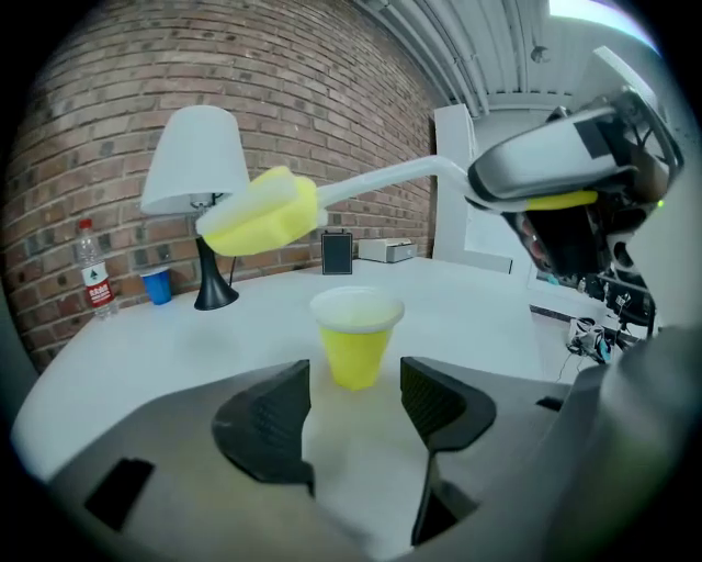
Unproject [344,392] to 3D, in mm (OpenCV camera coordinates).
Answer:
(-6, 100, 129)

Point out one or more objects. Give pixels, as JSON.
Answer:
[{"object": "cup", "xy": [353, 335]}]

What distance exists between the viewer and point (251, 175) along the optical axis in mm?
380

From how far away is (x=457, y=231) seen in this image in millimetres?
1085

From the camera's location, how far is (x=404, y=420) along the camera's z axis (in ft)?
0.332

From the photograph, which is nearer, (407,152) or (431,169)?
(431,169)

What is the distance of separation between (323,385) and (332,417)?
0.033 metres

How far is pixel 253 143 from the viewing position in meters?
0.352

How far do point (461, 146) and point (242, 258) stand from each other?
1499 millimetres

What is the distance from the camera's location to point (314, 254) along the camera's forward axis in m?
0.587

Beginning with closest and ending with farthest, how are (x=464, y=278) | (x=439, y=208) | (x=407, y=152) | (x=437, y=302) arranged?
(x=437, y=302) → (x=464, y=278) → (x=407, y=152) → (x=439, y=208)

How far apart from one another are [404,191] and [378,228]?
1.104ft

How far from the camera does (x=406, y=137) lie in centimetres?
82.4

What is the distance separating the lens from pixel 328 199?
0.090 metres

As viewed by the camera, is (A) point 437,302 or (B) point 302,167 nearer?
(A) point 437,302

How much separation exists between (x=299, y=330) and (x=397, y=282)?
280mm

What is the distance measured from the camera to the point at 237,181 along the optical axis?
212 millimetres

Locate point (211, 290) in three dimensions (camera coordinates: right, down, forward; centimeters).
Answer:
(-26.9, 2.3, 26.2)
